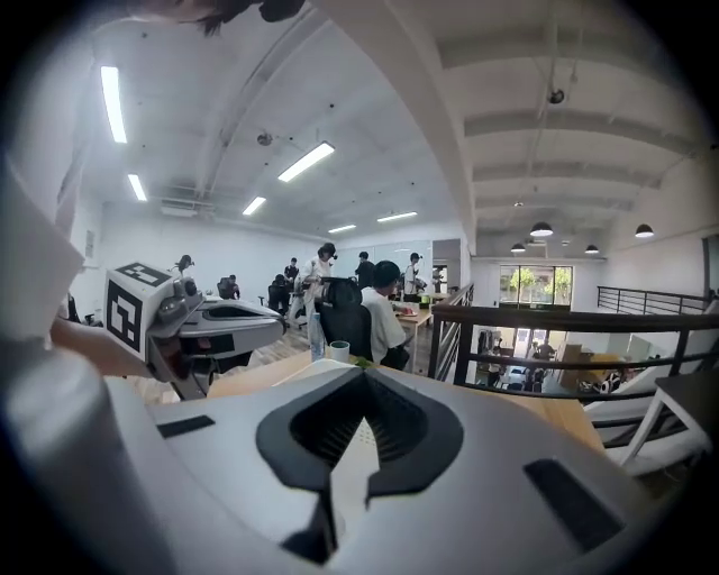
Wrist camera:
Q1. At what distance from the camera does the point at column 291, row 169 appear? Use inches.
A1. Approximately 85.3 in.

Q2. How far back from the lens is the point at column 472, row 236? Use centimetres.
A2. It's about 366.6 cm away.

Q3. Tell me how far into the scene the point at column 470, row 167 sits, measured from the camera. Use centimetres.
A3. The point at column 470, row 167 sits about 294.7 cm away.

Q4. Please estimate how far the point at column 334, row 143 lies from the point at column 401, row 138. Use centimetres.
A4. They're about 124.8 cm apart.

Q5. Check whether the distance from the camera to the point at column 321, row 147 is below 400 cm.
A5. Yes

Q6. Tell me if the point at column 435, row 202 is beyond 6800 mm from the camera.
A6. No

